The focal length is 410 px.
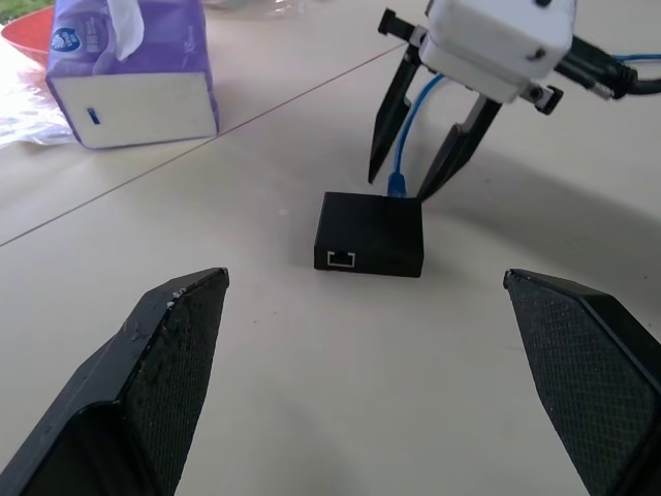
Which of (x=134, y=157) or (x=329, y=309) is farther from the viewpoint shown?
(x=134, y=157)

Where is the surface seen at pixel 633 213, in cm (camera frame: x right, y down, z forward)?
(16.9, -2.0, 22.3)

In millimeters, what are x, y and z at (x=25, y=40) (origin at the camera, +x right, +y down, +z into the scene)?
(-225, -155, 298)

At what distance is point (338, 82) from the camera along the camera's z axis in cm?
32.0

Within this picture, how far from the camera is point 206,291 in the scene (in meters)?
0.087

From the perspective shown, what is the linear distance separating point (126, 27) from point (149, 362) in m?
0.222

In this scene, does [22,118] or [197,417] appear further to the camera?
[22,118]

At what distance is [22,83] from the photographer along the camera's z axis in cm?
28.5

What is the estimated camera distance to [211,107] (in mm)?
254

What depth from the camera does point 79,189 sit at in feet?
0.774

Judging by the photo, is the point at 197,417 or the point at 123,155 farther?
the point at 123,155

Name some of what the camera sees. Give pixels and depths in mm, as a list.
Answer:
- small black box (371, 233): 195 mm

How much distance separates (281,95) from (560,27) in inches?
8.56

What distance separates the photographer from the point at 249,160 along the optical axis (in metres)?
0.254

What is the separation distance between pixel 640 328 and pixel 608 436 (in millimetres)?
19

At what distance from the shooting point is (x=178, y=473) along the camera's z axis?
0.070m

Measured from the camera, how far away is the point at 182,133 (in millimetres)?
259

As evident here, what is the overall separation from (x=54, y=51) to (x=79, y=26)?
0.020 meters
